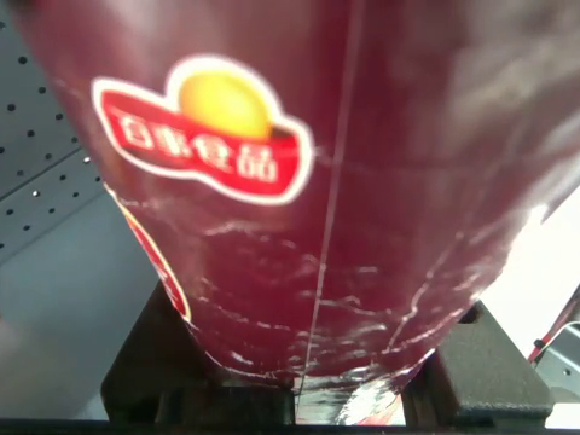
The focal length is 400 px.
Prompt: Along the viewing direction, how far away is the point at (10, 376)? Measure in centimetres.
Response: ~26.8 cm

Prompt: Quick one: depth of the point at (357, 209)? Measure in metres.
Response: ~0.038 m

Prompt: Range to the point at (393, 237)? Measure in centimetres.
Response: ~4.1 cm

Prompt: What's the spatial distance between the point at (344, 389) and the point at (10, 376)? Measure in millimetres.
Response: ~298 mm

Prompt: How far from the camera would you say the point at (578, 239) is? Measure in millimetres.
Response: ~478 mm

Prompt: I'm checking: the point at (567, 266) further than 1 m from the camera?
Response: no

